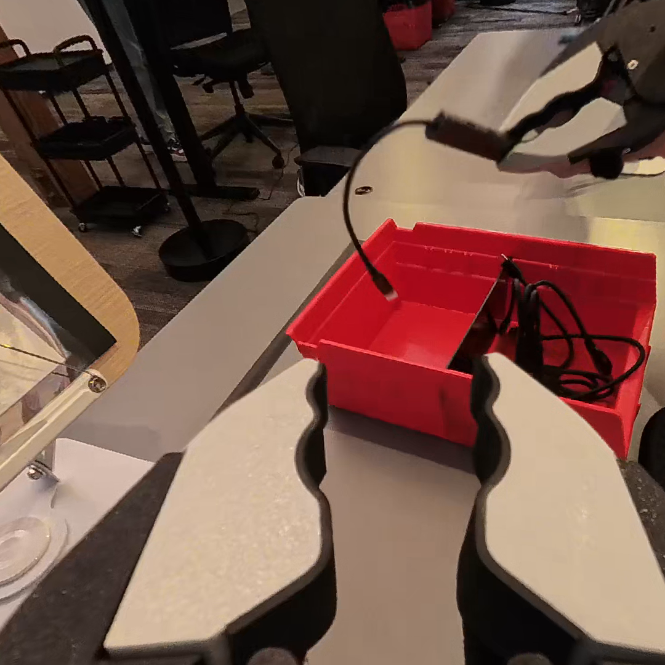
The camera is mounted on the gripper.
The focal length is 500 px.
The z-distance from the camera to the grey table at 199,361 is 613mm.
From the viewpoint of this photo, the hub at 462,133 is 364mm away.
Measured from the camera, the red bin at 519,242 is 502mm away.
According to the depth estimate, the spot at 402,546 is 374mm from the camera.
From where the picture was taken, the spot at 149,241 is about 2545mm away.
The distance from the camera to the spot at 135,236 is 2616mm.
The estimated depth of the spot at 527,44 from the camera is 1539mm.
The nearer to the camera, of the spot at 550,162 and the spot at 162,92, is the spot at 550,162.
